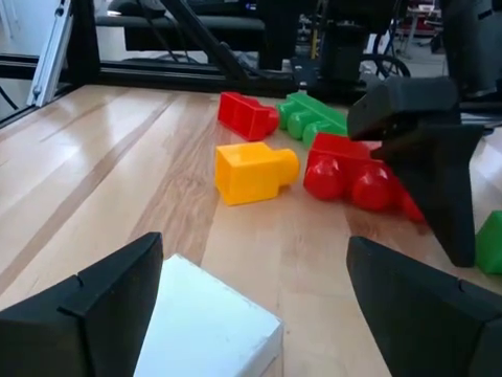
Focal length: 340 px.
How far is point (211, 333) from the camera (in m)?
0.126
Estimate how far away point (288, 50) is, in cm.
75.4
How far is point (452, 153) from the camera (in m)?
0.169
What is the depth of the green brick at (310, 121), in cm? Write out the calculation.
Actual size ≈ 4.0 cm
Edges: (301, 139), (321, 103)
Size in pixels = √((321 − 301)² + (139 − 103)²) = 41 px
Depth = focal length × actual size ÷ size in pixels = 340 × 4.0 ÷ 41 = 33.2 cm
